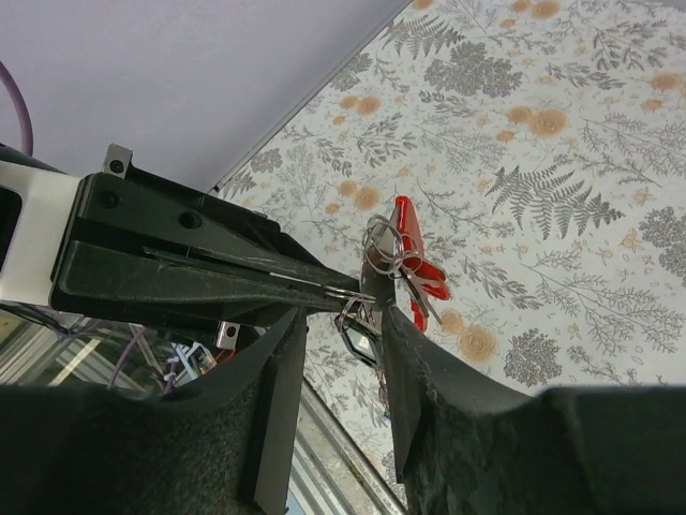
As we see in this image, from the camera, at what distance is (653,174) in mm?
481

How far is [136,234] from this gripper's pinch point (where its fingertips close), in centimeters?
9.7

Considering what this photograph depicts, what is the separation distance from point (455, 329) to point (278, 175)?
0.39 meters

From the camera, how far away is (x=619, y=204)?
1.579 feet

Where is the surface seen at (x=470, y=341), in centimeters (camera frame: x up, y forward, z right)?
(-9.1, 48.2, 14.2)

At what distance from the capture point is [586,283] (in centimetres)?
46.0

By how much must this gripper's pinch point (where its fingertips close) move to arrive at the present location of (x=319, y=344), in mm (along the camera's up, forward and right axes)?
(-90, 402, -35)

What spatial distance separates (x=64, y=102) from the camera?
23.07 inches

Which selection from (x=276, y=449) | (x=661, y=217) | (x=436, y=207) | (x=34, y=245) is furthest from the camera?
(x=436, y=207)

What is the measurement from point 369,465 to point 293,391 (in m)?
0.41

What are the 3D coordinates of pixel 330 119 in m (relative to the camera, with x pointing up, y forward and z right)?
(0.242, 0.712, -0.027)

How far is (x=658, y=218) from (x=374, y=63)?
49.9 centimetres

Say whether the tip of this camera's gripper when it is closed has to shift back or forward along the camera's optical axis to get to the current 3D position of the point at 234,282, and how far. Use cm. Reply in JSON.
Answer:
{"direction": "forward", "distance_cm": 3.0}

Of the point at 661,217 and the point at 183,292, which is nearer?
the point at 183,292

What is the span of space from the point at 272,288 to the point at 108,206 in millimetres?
76

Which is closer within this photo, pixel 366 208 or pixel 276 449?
pixel 276 449

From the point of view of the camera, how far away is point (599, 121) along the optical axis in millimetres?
531

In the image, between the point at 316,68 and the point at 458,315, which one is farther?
the point at 316,68

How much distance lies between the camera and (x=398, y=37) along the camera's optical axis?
2.409 feet

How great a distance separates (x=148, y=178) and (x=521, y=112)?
0.53 meters

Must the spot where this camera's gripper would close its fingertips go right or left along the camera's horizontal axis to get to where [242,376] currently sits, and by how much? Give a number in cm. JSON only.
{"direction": "left", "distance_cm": 2.0}

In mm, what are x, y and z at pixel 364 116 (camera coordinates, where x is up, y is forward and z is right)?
(239, 686, 30)

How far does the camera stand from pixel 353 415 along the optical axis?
49.8 cm

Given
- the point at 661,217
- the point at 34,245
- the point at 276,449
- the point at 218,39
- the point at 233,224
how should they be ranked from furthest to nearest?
the point at 218,39 > the point at 661,217 > the point at 233,224 > the point at 34,245 > the point at 276,449

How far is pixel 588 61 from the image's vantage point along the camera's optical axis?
1.879ft

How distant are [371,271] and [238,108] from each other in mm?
665

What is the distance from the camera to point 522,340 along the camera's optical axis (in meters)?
0.46
